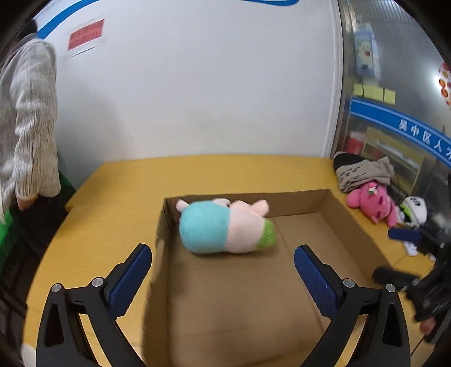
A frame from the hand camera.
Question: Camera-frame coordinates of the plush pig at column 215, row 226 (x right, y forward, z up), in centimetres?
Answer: -1.4, 29.4, -5.4

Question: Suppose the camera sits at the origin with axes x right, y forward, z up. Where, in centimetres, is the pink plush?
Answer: 50.1, 43.0, -1.1

